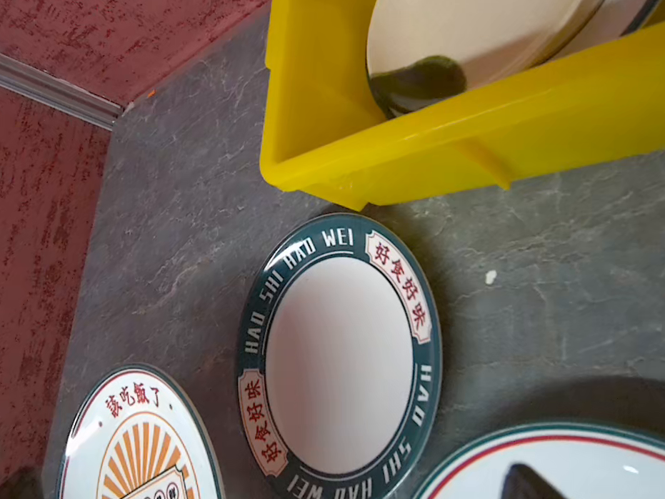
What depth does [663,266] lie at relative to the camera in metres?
0.232

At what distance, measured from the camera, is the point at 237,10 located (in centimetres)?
55.5

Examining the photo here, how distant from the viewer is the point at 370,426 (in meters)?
0.304

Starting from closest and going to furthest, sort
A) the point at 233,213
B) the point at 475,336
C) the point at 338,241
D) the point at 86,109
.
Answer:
the point at 475,336, the point at 338,241, the point at 233,213, the point at 86,109

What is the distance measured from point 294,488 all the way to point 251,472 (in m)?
0.065

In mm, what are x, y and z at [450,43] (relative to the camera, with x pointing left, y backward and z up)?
(-69, -302, 118)

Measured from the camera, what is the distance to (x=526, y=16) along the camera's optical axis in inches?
10.54

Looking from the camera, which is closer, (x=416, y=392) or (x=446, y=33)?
(x=416, y=392)

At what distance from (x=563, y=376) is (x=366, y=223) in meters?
0.137

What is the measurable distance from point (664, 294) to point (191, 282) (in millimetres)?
394

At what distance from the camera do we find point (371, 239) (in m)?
0.325

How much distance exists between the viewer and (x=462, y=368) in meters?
0.281

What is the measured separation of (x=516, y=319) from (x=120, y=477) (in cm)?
26.3

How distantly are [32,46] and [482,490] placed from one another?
2.523 feet

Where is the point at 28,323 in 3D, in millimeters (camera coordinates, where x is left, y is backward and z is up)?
(488, -709, -110)

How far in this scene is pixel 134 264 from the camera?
60.3 centimetres

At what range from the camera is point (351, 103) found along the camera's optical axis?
1.093 feet

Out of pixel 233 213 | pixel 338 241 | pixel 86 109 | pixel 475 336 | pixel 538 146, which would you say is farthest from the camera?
pixel 86 109

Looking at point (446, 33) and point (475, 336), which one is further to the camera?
point (446, 33)

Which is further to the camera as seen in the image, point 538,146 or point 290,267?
point 290,267

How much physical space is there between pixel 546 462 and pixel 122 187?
2.098 feet

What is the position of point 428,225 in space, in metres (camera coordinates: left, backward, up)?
(-0.058, -0.316, 0.015)

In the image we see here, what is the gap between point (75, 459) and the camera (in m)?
0.328
